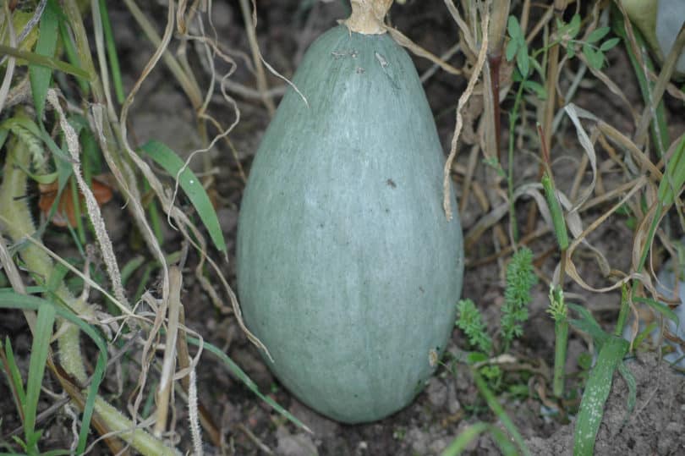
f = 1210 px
<question>Depth to the plant stem at (510,164), please. Give it in metres.</question>
<answer>0.952</answer>
<question>Please tell me the depth of the green squash at (352,232) as seen from the camera. Give it in metres.</question>
<answer>0.849</answer>
<question>Compute the depth of the fern-like green plant at (517,295) in camera coordinates. Give it in metres.</question>
<answer>0.930</answer>
<question>I need to know: is the green grass blade at (643,82) over 0.5 meters from the camera?</question>
<answer>yes</answer>
<question>Work out how far the green leaf at (37,367) is from the camera's viewpoint. Give it in metres.</question>
<answer>0.808</answer>
<question>Camera-to-surface at (649,30) range, in metres?</question>
<answer>0.915</answer>
